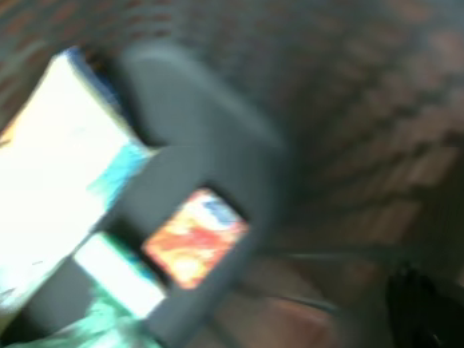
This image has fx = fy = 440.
Query: How much does the wrist need to advance for the fingertips to be even with the green packet located at (104, 344) (cm)? Number only.
Result: 16.0
Query: Measure the sideways offset of the green packet located at (104, 344) from the jaws. I need it in cm. Number only. Use signs: + is right.
Result: -5.4
